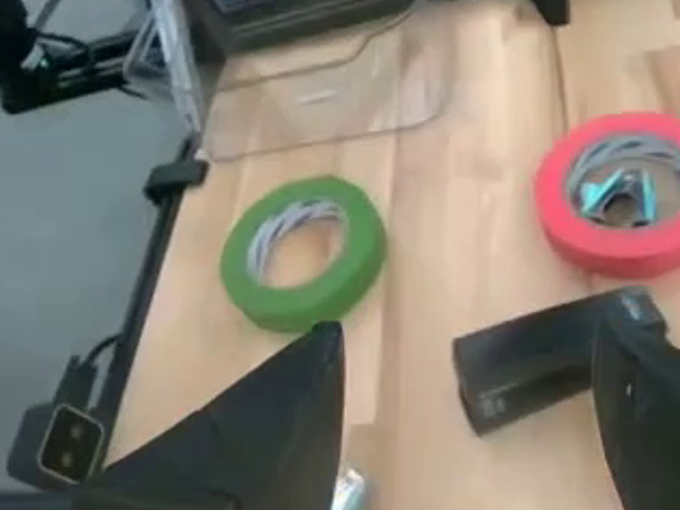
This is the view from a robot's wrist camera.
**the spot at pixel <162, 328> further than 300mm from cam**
yes

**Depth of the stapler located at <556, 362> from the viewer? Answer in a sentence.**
The stapler located at <556, 362> sits about 359mm away.

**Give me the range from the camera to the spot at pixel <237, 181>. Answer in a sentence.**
It's roughly 613mm from the lens.

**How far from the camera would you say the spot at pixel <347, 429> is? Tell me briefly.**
433mm from the camera.

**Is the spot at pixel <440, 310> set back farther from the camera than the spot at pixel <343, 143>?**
no

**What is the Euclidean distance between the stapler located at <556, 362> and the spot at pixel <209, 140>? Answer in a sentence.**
They're about 414mm apart.

